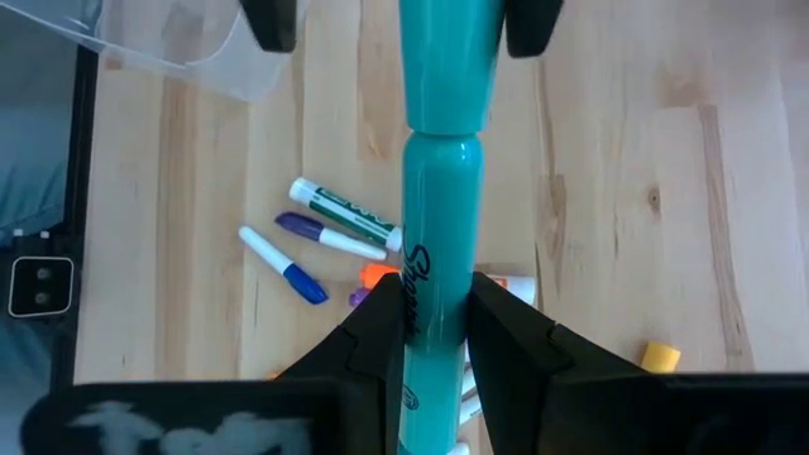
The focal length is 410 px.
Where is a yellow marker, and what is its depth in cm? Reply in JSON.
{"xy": [661, 355], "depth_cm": 26.3}
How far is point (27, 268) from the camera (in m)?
0.29
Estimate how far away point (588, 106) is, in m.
0.30
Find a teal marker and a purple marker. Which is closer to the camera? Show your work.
Teal marker: pixel (450, 27), depth ~ 6.5 cm
Purple marker: pixel (293, 221), depth ~ 30.8 cm
Comparison: 6.5 < 30.8
Closer to the camera: teal marker
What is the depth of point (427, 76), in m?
0.07
